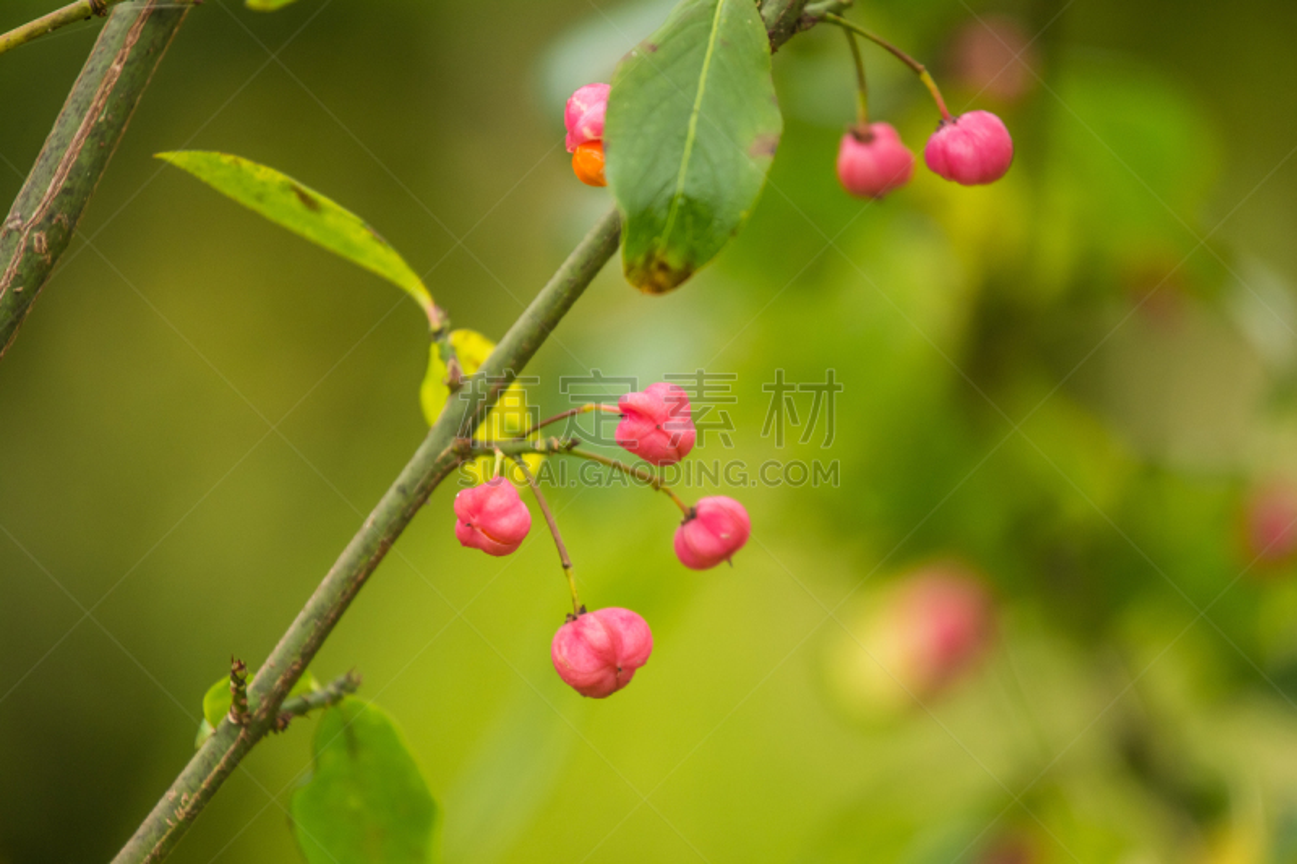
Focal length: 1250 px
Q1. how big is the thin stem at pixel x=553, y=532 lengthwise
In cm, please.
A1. About 2.2 cm

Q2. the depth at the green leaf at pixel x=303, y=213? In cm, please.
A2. About 16.6 cm

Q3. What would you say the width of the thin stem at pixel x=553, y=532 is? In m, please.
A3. About 0.001 m

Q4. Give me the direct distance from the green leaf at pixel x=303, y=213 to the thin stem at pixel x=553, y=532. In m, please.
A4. About 0.054 m

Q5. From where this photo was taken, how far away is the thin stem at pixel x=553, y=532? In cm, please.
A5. About 16.1 cm

